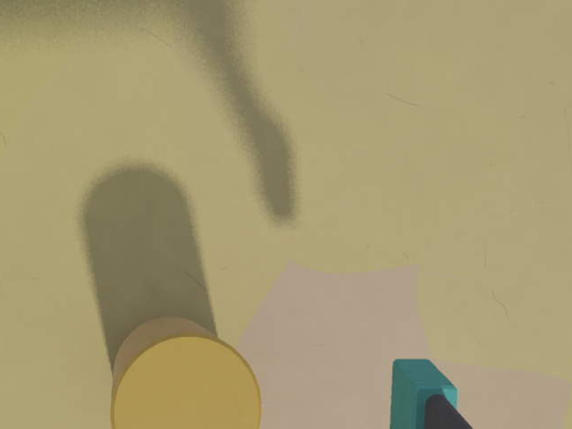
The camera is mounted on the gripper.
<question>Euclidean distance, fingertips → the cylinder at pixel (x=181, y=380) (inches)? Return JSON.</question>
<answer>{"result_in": 0.2}</answer>
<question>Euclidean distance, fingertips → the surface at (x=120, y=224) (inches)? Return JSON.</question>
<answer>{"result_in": 2.8}</answer>
